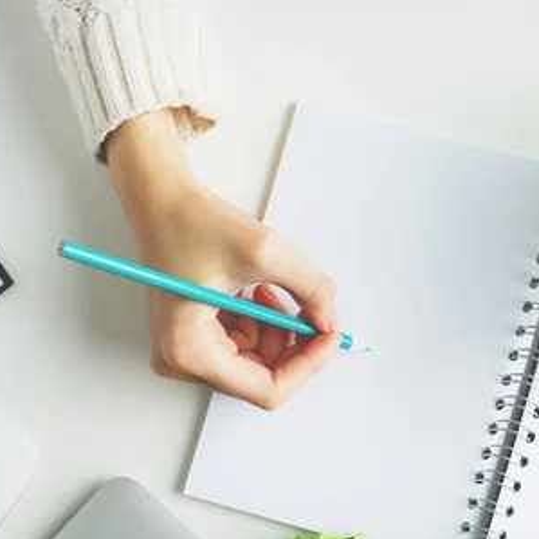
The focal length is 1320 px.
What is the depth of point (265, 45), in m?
0.689
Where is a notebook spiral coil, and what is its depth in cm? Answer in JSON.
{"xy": [530, 365], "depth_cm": 68.3}
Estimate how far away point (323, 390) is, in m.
0.683
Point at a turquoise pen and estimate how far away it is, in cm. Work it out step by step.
Location: (193, 292)
Opposite edges: (60, 246), (366, 350)
Size in the image = sqrt((366 - 60)^2 + (350 - 246)^2) = 323 px
Real size: about 14.7 cm
Distance = focal length * real size / size in the image = 1320 * 14.7 / 323 = 60.1 cm
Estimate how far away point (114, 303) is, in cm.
69.1
